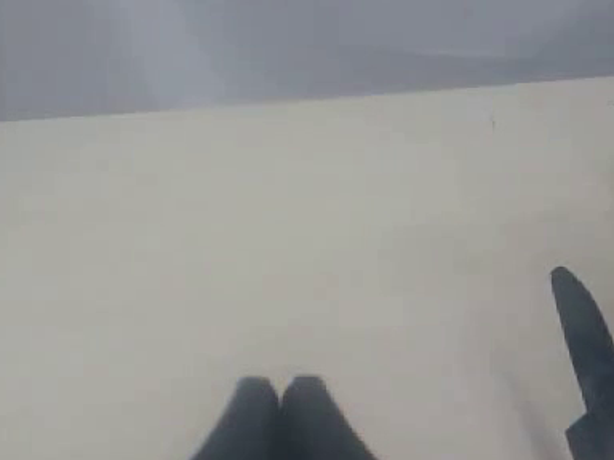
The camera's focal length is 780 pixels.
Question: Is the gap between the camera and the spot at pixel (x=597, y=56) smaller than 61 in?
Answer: Yes

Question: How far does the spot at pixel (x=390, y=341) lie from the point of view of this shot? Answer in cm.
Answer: About 43.6 cm.

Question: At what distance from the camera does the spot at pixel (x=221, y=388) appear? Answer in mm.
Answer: Around 409 mm.

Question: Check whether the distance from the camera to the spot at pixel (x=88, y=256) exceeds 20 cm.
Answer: Yes

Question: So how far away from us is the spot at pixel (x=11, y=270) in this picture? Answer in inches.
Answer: I'd estimate 19.9 in.

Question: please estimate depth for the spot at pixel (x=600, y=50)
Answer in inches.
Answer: 29.9 in from the camera.

